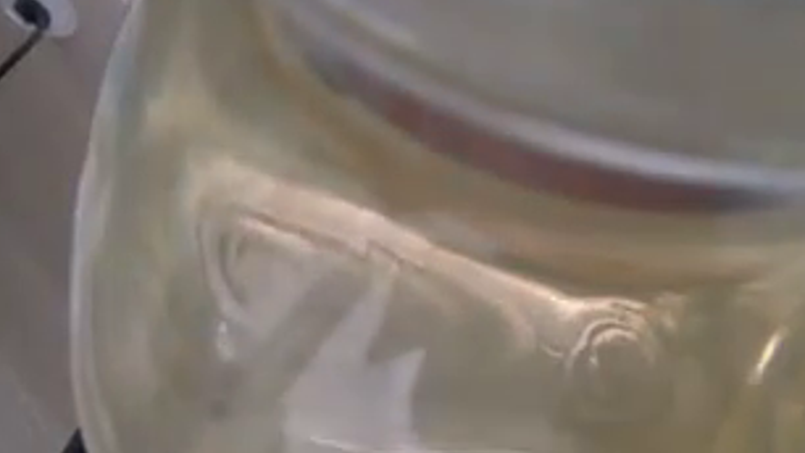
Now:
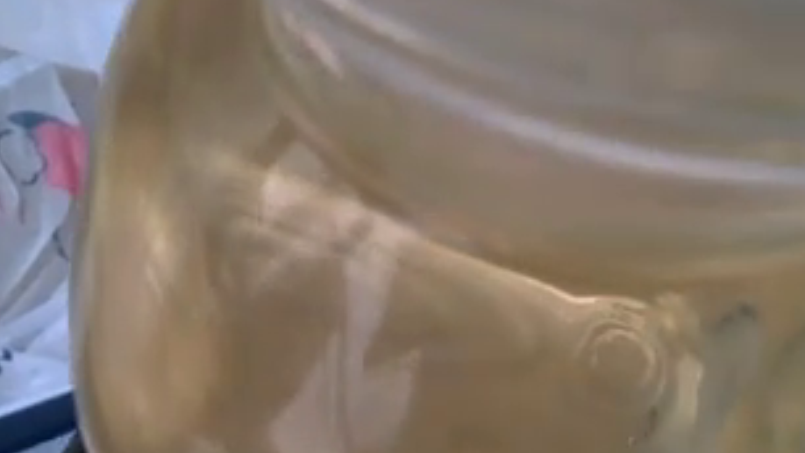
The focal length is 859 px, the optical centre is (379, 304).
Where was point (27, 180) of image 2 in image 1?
out of view
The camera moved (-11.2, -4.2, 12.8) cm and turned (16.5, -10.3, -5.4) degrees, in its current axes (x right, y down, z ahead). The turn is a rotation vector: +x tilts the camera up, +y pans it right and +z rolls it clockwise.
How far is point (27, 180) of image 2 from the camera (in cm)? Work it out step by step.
In image 1: out of view, so can't triangulate
Depth ≈ 35.4 cm
